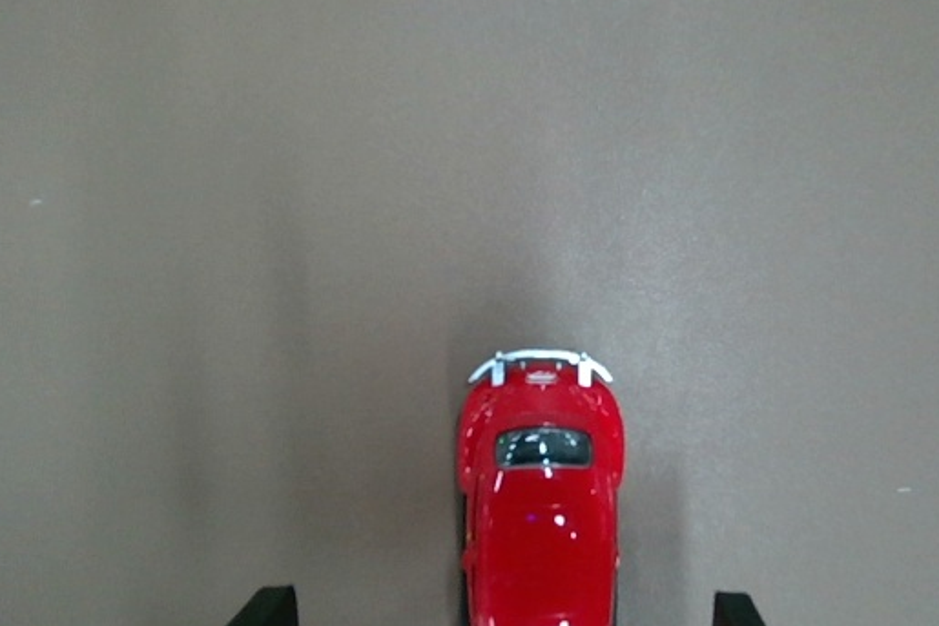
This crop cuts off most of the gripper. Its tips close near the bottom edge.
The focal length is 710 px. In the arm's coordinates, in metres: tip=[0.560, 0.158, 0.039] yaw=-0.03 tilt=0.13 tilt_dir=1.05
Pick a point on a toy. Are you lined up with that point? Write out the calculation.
Toy: at (540, 437)
Where the gripper would land: (512, 596)
Gap right in the image ≈ 0.007 m
Gap up in the image ≈ 0.038 m
Image right, in the arm's axes = (cos(yaw), sin(yaw)) = (cos(-0.03), sin(-0.03)) = (1.000, -0.030)
Image up, in the arm's axes = (-sin(yaw), cos(yaw)) = (0.030, 1.000)
Move = gap right × image right + gap up × image up = 0.007 × (1.000, -0.030) + 0.038 × (0.030, 1.000) = (0.008, 0.038) m
Goal = tip + move = (0.560, 0.158) + (0.008, 0.038) = (0.568, 0.196) m
Length of the move = √(0.008² + 0.038²) = 0.039 m
Lined up (within 0.02 m)? 0.039 ≥ 0.02, so no
